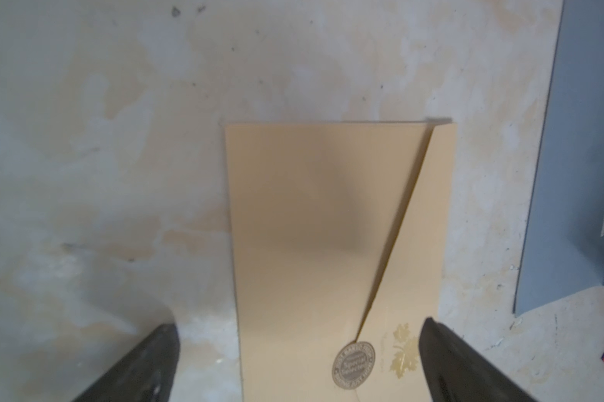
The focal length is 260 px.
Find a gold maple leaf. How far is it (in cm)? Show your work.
Pixel: (406, 356)
Edges: (402, 376), (408, 323)
Size in the image = √((408 − 402)² + (376 − 323)²) = 53 px
True size ≈ 3.0 cm
Distance from the camera = focal length × true size / size in the image = 260 × 3.0 / 53 = 14.7 cm
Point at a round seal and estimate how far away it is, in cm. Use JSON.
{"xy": [355, 359], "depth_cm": 12.9}
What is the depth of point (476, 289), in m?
0.156
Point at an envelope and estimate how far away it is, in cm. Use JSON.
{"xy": [339, 193], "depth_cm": 11.0}
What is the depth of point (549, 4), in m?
0.136
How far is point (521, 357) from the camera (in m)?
0.190
